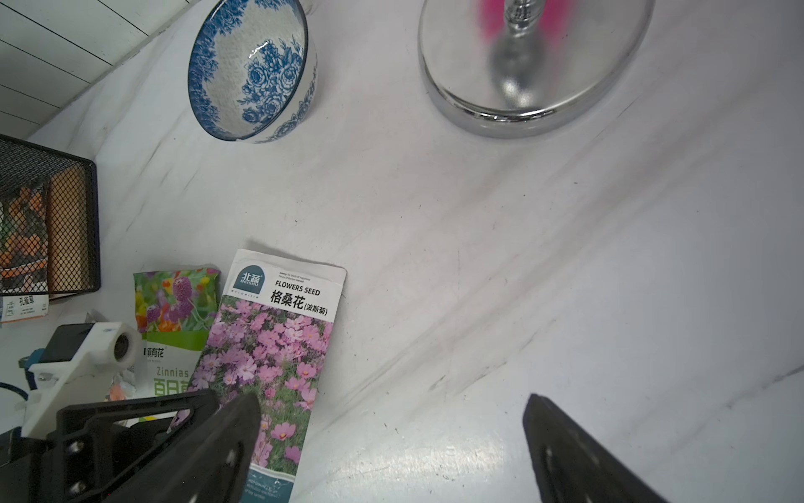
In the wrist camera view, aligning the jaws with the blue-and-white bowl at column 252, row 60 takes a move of 5.3 inches to the left and 4.7 inches up.
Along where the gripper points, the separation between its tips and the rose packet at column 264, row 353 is 4.4 inches.
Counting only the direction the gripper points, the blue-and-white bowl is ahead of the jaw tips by 9.7 inches.
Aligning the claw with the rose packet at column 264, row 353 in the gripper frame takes 4.3 inches to the left and 3.4 inches down.
